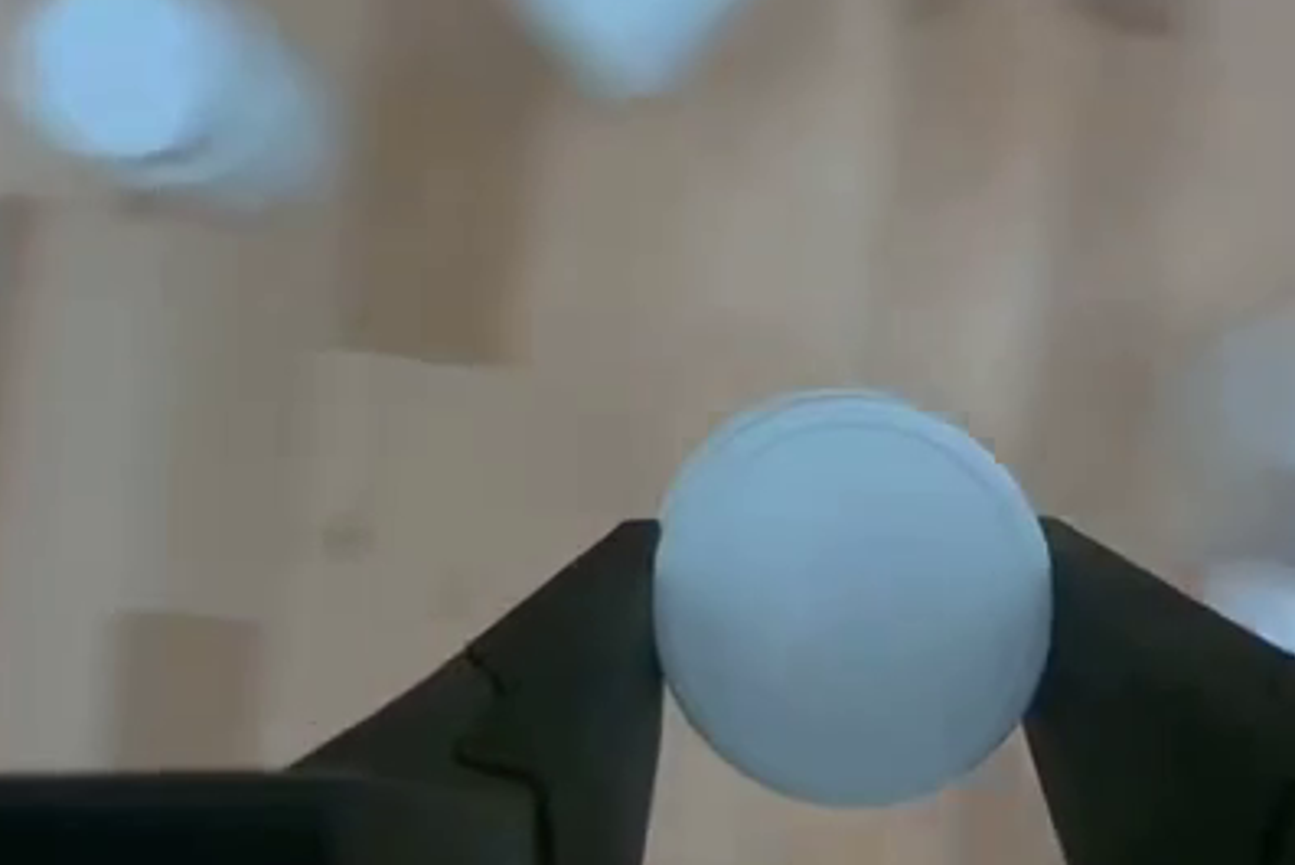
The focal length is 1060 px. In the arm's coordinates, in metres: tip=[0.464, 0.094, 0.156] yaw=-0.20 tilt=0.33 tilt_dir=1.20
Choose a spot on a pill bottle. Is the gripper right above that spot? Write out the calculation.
Pill bottle: pixel (853, 595)
Where the gripper would land: (840, 560)
Gap right in the image ≈ -0.002 m
Gap up in the image ≈ 0.001 m
Image right, in the arm's axes = (cos(yaw), sin(yaw)) = (cos(-0.20), sin(-0.20)) = (0.980, -0.199)
Image up, in the arm's axes = (-sin(yaw), cos(yaw)) = (0.199, 0.980)
Move = gap right × image right + gap up × image up = -0.002 × (0.980, -0.199) + 0.001 × (0.199, 0.980) = (-0.002, 0.001) m
Goal = tip + move = (0.464, 0.094) + (-0.002, 0.001) = (0.462, 0.095) m
Distance to move = √((-0.002)² + 0.001²) = 0.002 m
Lined up (within 0.02 m)? 0.002 < 0.02, so yes
